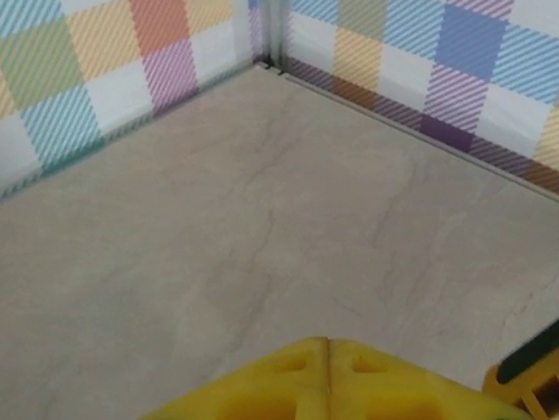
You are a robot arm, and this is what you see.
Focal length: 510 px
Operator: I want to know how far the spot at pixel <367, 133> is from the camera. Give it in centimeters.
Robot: The spot at pixel <367, 133> sits about 71 centimeters away.
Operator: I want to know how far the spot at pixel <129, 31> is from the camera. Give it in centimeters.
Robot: The spot at pixel <129, 31> sits about 68 centimeters away.
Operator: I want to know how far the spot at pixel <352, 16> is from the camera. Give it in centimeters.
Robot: The spot at pixel <352, 16> sits about 77 centimeters away.
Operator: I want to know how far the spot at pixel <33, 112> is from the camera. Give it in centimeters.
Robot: The spot at pixel <33, 112> sits about 63 centimeters away.
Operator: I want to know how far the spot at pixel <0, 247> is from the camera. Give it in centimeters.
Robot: The spot at pixel <0, 247> sits about 57 centimeters away.
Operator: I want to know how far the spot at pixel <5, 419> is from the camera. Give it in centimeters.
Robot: The spot at pixel <5, 419> sits about 44 centimeters away.
